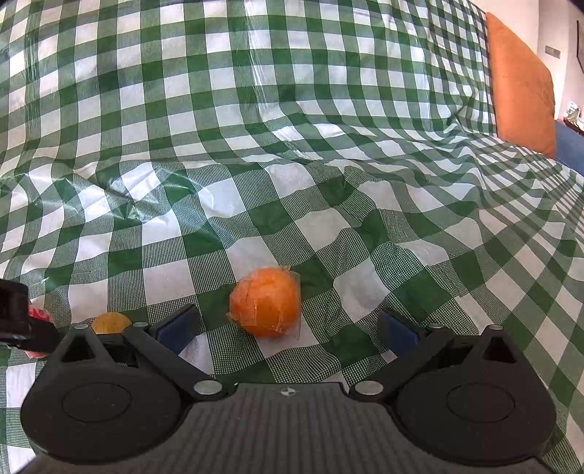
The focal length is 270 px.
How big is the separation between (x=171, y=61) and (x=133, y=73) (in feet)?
0.171

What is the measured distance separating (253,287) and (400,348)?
7.6 centimetres

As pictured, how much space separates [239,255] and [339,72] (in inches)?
13.58

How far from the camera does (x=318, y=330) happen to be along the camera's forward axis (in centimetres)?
14.4

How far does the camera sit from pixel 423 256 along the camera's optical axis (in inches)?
6.13

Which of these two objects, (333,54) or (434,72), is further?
(434,72)

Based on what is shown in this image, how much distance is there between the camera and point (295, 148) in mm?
292

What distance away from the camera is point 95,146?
0.813 feet

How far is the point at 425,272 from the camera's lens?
14.5cm

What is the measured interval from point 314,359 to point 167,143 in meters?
0.276

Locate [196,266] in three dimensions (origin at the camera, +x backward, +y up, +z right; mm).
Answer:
(-174, -15, -62)

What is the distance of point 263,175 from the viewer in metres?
0.214

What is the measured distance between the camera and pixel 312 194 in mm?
210

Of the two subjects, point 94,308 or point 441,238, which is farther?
point 441,238

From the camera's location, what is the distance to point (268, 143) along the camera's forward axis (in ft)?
0.982

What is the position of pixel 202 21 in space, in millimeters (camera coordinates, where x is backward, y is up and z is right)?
(-262, 301, -119)

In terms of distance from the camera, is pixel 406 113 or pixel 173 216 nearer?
pixel 173 216
